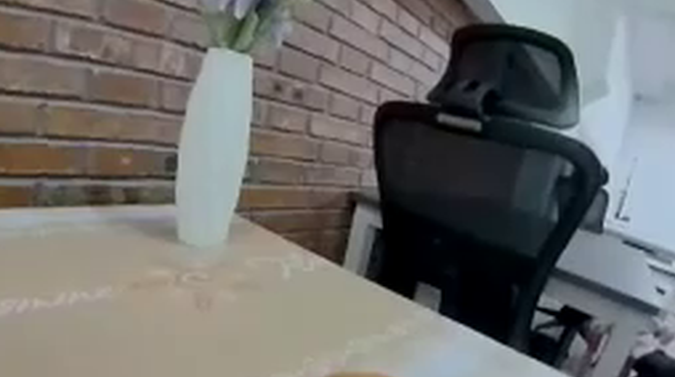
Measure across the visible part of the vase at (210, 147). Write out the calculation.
Physical size ≈ 7.0 cm
Endpoints: (179, 143), (245, 152)
Size in the image = sqrt((245 - 179)^2 + (152 - 143)^2) = 67 px
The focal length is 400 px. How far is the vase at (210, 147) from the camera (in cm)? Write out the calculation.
Depth = focal length * physical size / size in the image = 400 * 7.0 / 67 = 41.8 cm
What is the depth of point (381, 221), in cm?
108.8
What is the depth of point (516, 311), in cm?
83.6
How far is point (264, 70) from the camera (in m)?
0.761
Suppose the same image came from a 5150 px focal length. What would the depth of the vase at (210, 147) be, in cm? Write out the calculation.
Depth = focal length * physical size / size in the image = 5150 * 7.0 / 67 = 538.1 cm
